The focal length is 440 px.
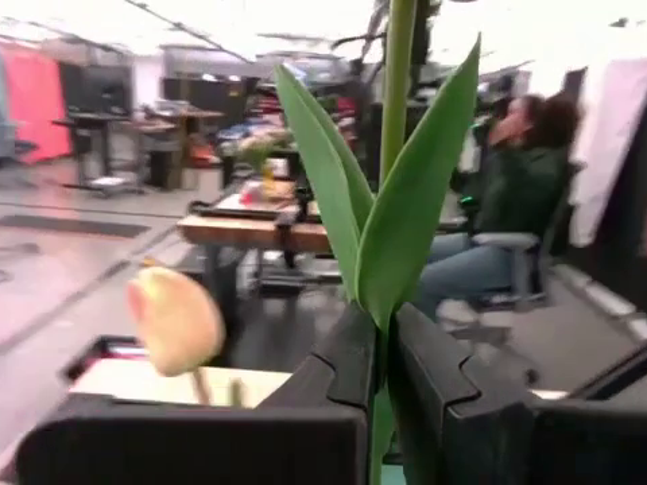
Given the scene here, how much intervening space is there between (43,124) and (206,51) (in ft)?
6.12

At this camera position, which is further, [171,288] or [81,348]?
[81,348]

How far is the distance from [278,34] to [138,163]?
2.06m

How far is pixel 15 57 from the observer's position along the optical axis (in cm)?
442.1

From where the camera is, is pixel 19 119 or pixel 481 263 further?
pixel 19 119

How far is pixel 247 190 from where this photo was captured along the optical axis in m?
1.85

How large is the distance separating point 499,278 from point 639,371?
143.2 centimetres

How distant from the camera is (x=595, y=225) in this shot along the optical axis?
10.164ft

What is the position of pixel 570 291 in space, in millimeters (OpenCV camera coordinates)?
(1857, 369, 3182)

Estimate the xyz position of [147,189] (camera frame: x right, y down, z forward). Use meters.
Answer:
(-2.051, -0.621, 5.179)

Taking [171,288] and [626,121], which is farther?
[626,121]

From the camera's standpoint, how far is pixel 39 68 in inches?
176.63

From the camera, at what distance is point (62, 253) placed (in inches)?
127.20

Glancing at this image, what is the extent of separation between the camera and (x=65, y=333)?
7.459 feet

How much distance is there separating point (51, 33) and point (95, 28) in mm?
400

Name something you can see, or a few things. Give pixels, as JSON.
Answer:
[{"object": "tulip stem", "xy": [398, 81]}]

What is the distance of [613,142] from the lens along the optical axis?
9.628 feet

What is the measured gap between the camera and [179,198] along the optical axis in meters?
4.92
